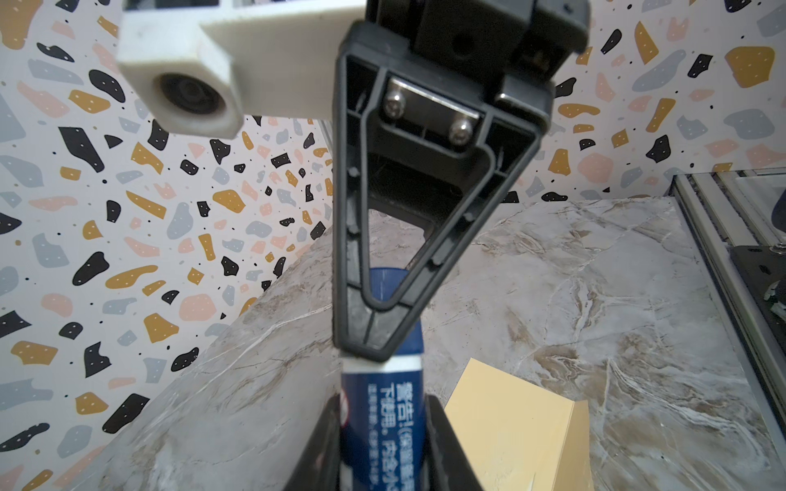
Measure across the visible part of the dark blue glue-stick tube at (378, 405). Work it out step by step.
Real size ≈ 2.4 cm
Opposite edges: (340, 405), (423, 405)
Size in pixels = 423 − 340 = 83 px
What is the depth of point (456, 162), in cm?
8.8
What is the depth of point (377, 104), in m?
0.079
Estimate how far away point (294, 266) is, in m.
0.659
